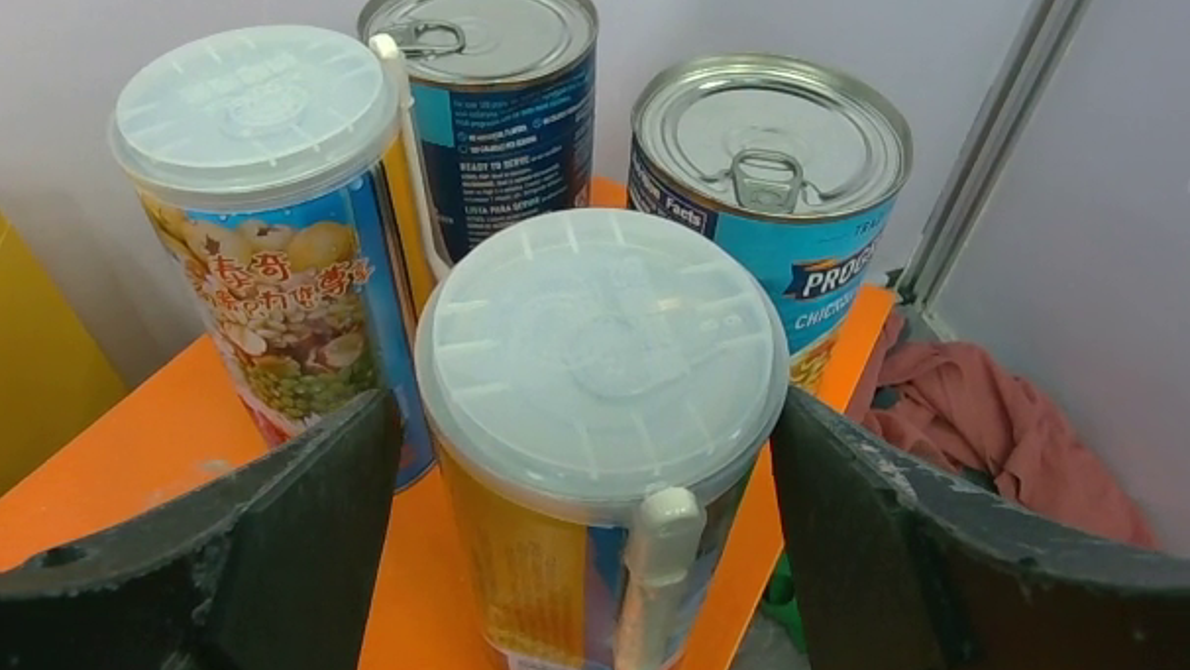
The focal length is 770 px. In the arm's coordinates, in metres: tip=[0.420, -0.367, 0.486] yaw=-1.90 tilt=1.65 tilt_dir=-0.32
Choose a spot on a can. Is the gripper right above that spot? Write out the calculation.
Can: pixel (766, 154)
Spot straight below the gripper: (580, 400)
Offset right in the picture ≈ 0.055 m
Offset up in the picture ≈ 0.101 m
Picture right, in the arm's axes = (cos(yaw), sin(yaw)) = (cos(-1.90), sin(-1.90)) = (-0.323, -0.946)
Picture up, in the arm's axes = (-sin(yaw), cos(yaw)) = (0.946, -0.323)
Move = offset right × picture right + offset up × picture up = 0.055 × (-0.323, -0.946) + 0.101 × (0.946, -0.323) = (0.078, -0.085) m
Goal = tip + move = (0.420, -0.367) + (0.078, -0.085) = (0.498, -0.452) m
Distance to move = √(0.078² + (-0.085)²) = 0.115 m
Lined up (within 0.02 m)? 0.115 ≥ 0.02, so no
